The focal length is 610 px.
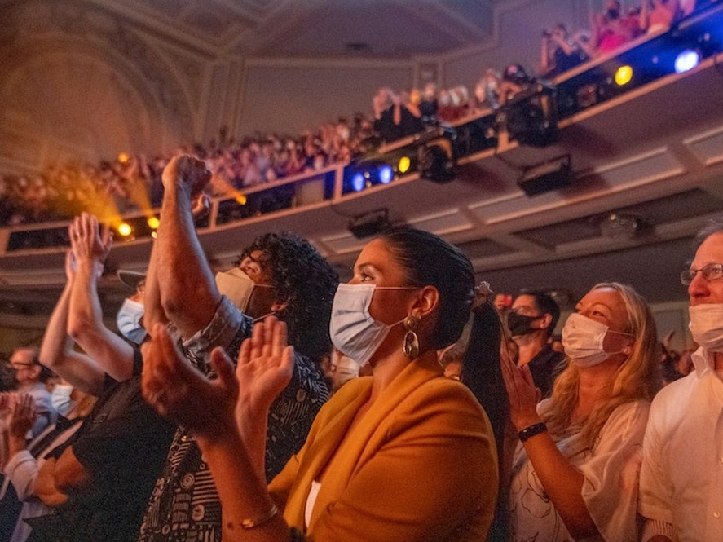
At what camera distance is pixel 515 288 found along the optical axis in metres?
7.19

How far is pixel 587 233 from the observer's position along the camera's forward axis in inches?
219

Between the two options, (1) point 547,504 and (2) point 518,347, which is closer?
(1) point 547,504

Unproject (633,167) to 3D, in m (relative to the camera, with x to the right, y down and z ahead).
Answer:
(2.16, -0.82, 4.71)

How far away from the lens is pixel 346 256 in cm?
704

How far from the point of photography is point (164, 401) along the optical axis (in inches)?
33.8

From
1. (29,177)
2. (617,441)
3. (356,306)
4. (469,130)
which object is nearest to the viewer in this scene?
(356,306)

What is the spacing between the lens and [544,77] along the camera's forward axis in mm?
5212

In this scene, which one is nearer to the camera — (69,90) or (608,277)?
(608,277)

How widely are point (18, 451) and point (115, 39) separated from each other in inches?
455

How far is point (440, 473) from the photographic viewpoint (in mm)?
947

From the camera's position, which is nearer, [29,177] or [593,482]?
[593,482]

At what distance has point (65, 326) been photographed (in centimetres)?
249

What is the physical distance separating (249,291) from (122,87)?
1190 centimetres

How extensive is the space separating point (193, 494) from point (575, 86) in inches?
173

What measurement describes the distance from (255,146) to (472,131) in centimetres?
424

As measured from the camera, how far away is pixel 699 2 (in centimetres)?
418

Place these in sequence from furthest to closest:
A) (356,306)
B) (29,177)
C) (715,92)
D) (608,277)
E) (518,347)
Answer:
(29,177) → (608,277) → (715,92) → (518,347) → (356,306)

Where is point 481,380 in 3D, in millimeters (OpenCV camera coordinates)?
(305, 278, 1528)

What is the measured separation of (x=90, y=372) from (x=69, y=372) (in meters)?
0.07

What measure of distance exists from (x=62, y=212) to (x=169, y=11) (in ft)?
14.2

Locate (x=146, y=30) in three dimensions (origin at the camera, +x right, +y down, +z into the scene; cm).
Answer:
(-414, -465, 1194)

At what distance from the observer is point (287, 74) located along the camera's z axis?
11.9 m
